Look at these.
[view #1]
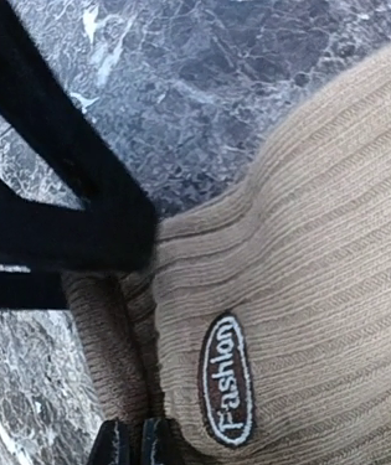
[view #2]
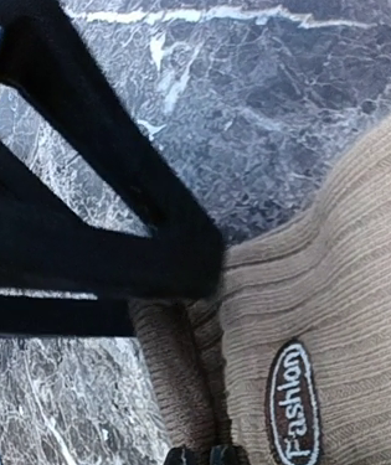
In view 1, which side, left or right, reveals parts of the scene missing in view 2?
Right
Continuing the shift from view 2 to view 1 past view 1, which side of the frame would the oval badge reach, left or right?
Left
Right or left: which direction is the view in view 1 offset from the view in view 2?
Right
